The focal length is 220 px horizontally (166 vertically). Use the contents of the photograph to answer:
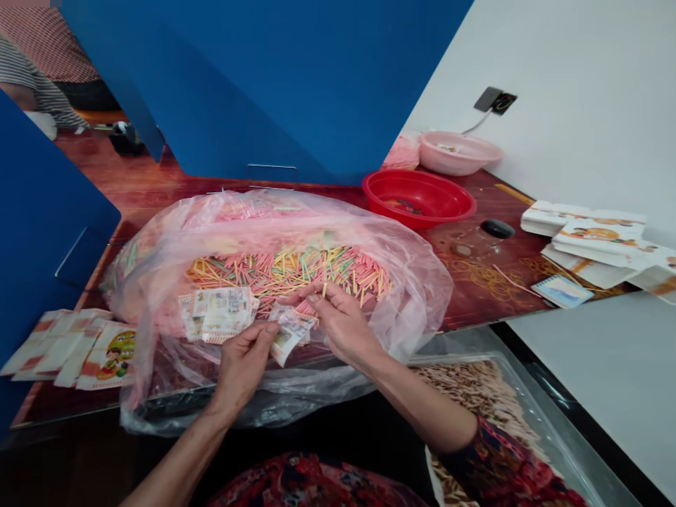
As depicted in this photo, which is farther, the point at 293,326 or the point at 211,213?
the point at 211,213

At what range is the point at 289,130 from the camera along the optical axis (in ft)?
1.769

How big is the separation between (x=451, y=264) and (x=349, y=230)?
308mm

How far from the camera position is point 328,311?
0.270 meters

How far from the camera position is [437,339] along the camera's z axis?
1.146 m

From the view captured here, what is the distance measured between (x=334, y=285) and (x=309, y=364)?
18.6 centimetres

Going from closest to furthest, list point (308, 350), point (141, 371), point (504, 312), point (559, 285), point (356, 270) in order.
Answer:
1. point (141, 371)
2. point (308, 350)
3. point (356, 270)
4. point (504, 312)
5. point (559, 285)

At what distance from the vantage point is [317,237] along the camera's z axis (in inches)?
19.14

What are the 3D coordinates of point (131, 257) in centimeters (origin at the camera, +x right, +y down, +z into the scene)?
(-35.5, 1.0, 33.0)

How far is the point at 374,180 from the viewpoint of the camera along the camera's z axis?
0.653 meters

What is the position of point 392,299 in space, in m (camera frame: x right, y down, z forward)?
(0.107, 0.126, 0.472)

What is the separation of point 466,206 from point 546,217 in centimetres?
26.5

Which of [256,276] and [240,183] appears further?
[240,183]

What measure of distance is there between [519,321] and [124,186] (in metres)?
1.746

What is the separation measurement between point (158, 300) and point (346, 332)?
275mm

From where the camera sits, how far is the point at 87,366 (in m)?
0.236

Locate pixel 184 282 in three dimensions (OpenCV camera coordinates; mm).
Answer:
(-270, 68, 351)

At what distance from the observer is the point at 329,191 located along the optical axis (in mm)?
746

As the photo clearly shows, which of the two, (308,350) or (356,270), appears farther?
(356,270)

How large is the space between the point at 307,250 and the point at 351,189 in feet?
1.395

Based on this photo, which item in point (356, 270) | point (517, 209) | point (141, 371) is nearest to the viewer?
point (141, 371)

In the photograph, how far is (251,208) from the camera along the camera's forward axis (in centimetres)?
45.3

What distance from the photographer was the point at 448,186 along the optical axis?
70.7 centimetres
